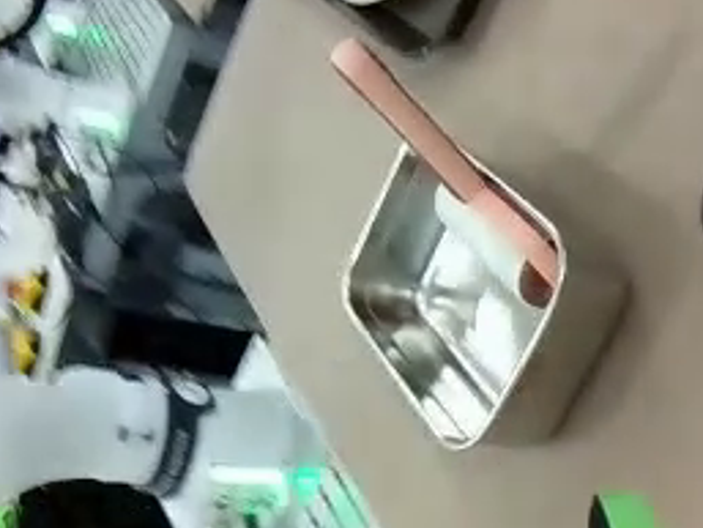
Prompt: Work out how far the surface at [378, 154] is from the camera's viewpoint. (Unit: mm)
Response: ~734 mm.

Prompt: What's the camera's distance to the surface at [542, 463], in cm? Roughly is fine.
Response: ~51 cm.

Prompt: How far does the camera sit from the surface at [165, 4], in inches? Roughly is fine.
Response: ~77 in.

